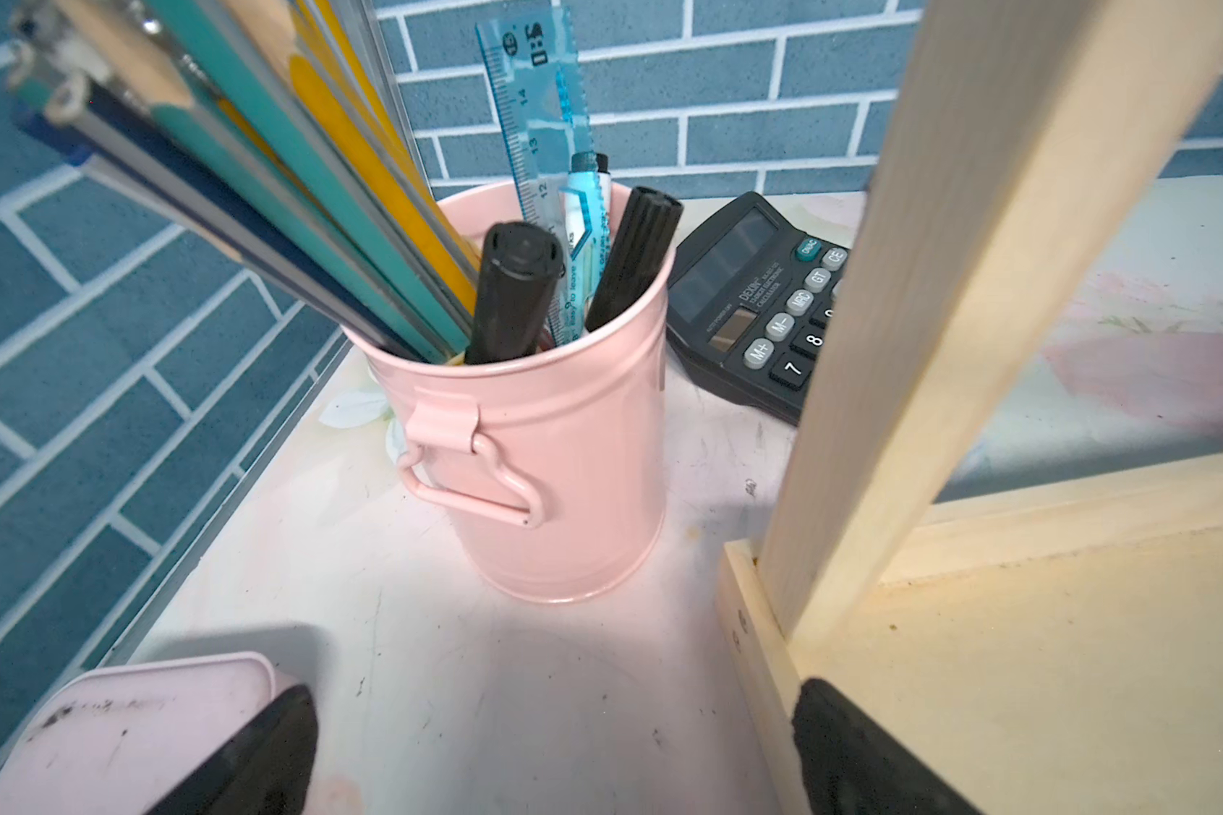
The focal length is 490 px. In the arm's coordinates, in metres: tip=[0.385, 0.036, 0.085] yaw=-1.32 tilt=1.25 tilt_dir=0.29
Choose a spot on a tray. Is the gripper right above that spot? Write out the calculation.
Tray: at (1004, 660)
Spot straight below the gripper: (586, 774)
Offset right in the image: about 0.132 m
Offset up in the image: about 0.023 m
Image right, in the arm's axes = (cos(yaw), sin(yaw)) = (cos(-1.32), sin(-1.32)) = (0.248, -0.969)
Image up, in the arm's axes = (-sin(yaw), cos(yaw)) = (0.969, 0.248)
Move = offset right * image right + offset up * image up = 0.132 * (0.248, -0.969) + 0.023 * (0.969, 0.248) = (0.055, -0.122) m
New position = tip + move = (0.385, 0.036) + (0.055, -0.122) = (0.440, -0.086) m
Distance to move = sqrt(0.055^2 + (-0.122)^2) = 0.134 m
Lined up (within 0.02 m)? 0.134 >= 0.02, so no
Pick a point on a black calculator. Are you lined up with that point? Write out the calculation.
Black calculator: at (747, 299)
Spot straight below the gripper: (586, 774)
Offset right in the image: about 0.093 m
Offset up in the image: about 0.177 m
Image right, in the arm's axes = (cos(yaw), sin(yaw)) = (cos(-1.32), sin(-1.32)) = (0.248, -0.969)
Image up, in the arm's axes = (-sin(yaw), cos(yaw)) = (0.969, 0.248)
Move = offset right * image right + offset up * image up = 0.093 * (0.248, -0.969) + 0.177 * (0.969, 0.248) = (0.195, -0.046) m
New position = tip + move = (0.385, 0.036) + (0.195, -0.046) = (0.580, -0.010) m
Distance to move = sqrt(0.195^2 + (-0.046)^2) = 0.200 m
Lined up (within 0.02 m)? 0.200 >= 0.02, so no
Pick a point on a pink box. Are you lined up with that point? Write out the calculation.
Pink box: at (124, 730)
Spot straight below the gripper: (586, 774)
Offset right in the image: about -0.145 m
Offset up in the image: about 0.011 m
Image right, in the arm's axes = (cos(yaw), sin(yaw)) = (cos(-1.32), sin(-1.32)) = (0.248, -0.969)
Image up, in the arm's axes = (-sin(yaw), cos(yaw)) = (0.969, 0.248)
Move = offset right * image right + offset up * image up = -0.145 * (0.248, -0.969) + 0.011 * (0.969, 0.248) = (-0.025, 0.143) m
New position = tip + move = (0.385, 0.036) + (-0.025, 0.143) = (0.360, 0.179) m
Distance to move = sqrt((-0.025)^2 + 0.143^2) = 0.145 m
Lined up (within 0.02 m)? 0.145 >= 0.02, so no
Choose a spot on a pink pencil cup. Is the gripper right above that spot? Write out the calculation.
Pink pencil cup: at (552, 472)
Spot straight below the gripper: (586, 774)
Offset right in the image: about -0.001 m
Offset up in the image: about 0.050 m
Image right, in the arm's axes = (cos(yaw), sin(yaw)) = (cos(-1.32), sin(-1.32)) = (0.248, -0.969)
Image up, in the arm's axes = (-sin(yaw), cos(yaw)) = (0.969, 0.248)
Move = offset right * image right + offset up * image up = -0.001 * (0.248, -0.969) + 0.050 * (0.969, 0.248) = (0.048, 0.013) m
New position = tip + move = (0.385, 0.036) + (0.048, 0.013) = (0.433, 0.049) m
Distance to move = sqrt(0.048^2 + 0.013^2) = 0.050 m
Lined up (within 0.02 m)? 0.050 >= 0.02, so no
